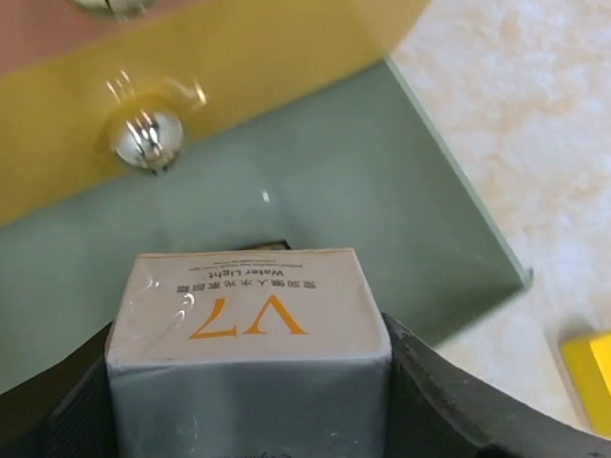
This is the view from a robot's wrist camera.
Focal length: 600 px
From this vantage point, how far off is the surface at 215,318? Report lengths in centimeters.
The camera is 11.5 cm from the surface at 215,318.

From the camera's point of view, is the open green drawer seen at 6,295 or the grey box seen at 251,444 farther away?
The open green drawer.

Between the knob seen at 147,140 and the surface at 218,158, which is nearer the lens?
It's the knob seen at 147,140.

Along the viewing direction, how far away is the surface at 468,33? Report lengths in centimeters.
Close to 36.3 cm.

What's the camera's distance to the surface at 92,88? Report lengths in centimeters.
Depth: 14.5 cm.

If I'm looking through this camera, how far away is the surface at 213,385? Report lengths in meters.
Approximately 0.106 m.

